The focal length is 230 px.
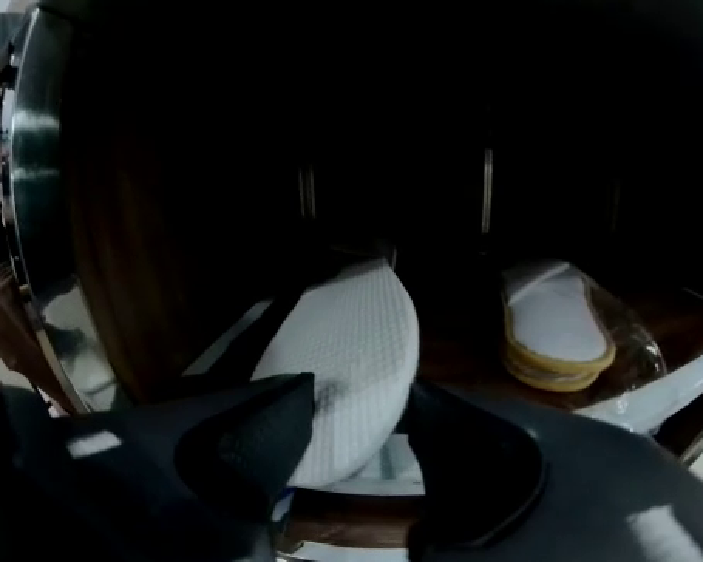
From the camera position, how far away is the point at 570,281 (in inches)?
6.62

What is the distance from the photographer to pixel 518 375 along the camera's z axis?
137 millimetres

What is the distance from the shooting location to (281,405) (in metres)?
0.074

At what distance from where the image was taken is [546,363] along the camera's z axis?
4.77 inches

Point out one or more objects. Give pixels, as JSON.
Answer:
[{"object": "white slipper", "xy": [343, 366]}]

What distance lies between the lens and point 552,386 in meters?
0.117

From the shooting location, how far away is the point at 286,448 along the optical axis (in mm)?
74

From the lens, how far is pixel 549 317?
146 millimetres

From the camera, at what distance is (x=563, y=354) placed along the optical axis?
0.115 metres
